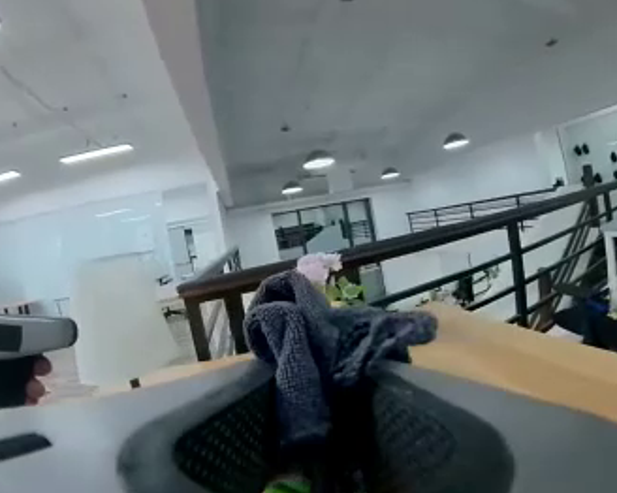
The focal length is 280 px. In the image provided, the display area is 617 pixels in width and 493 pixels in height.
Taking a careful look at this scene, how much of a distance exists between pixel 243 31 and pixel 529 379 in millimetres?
3431

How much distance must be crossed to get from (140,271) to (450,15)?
3.98 m

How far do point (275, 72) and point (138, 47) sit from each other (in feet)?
5.67

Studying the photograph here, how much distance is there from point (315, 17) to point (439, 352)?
10.644ft

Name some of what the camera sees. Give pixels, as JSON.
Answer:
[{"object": "cloth", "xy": [311, 345]}]

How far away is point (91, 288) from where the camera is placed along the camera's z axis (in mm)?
348

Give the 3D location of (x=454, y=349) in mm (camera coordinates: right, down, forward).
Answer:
(362, 265, 653)

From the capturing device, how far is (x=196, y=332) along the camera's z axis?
0.94 m

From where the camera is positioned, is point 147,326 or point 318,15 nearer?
point 147,326

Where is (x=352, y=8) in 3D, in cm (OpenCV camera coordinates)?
(44.1, -249.1, 236.9)

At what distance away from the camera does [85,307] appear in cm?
34.3

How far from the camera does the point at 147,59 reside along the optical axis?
274.0 centimetres

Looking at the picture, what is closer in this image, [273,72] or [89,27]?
[89,27]

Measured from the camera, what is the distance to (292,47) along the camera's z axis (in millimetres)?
2906

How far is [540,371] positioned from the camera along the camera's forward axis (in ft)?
1.47

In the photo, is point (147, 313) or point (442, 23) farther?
point (442, 23)

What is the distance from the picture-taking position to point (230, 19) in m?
2.28

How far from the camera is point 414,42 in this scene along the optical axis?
118.84 inches
